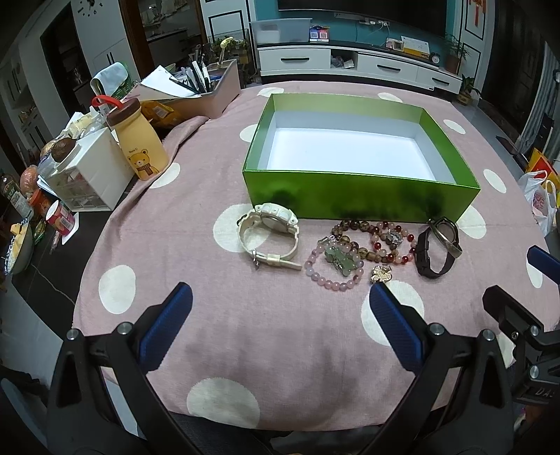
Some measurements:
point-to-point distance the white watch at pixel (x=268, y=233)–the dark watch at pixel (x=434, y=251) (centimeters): 20.3
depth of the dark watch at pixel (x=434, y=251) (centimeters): 21.0
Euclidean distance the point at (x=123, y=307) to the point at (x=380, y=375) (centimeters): 29.1
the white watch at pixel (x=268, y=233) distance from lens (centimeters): 24.4
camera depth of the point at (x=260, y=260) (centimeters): 21.8
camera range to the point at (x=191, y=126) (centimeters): 38.4
